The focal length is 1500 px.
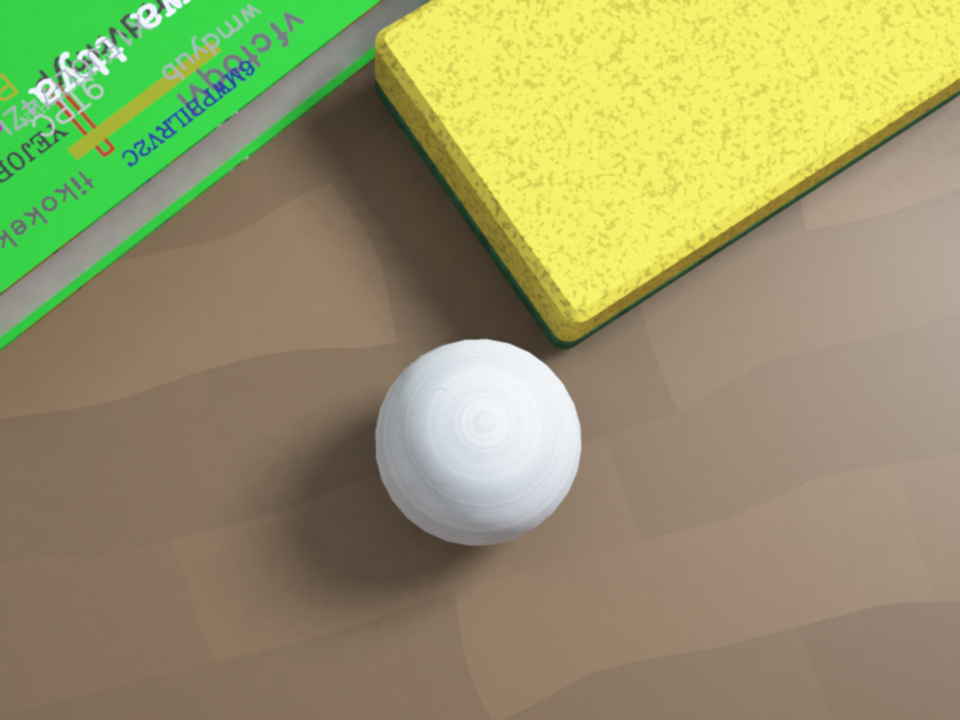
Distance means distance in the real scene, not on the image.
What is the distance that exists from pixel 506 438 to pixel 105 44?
11.4cm

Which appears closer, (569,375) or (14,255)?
(14,255)

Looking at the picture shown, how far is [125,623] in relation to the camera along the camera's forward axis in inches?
11.74

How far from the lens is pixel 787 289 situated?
0.324m

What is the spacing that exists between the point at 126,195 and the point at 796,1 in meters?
0.142

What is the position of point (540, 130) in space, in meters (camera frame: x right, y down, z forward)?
(0.012, -0.046, 0.301)

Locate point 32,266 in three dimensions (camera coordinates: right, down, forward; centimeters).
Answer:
(-8.6, -1.8, 28.8)

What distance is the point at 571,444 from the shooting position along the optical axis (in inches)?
11.09

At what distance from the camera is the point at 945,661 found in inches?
12.09

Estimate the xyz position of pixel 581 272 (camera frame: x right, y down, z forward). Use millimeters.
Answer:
(20, -17, 295)

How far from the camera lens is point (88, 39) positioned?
299mm

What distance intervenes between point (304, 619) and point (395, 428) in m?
0.049

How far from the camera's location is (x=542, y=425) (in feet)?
0.904

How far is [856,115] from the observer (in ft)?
1.006

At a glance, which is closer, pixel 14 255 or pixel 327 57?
pixel 14 255

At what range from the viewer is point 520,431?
273 millimetres

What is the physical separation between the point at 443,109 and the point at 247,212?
0.164 ft

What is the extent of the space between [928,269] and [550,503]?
0.349 feet

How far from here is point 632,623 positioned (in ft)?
1.000

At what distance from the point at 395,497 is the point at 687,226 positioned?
7.9cm
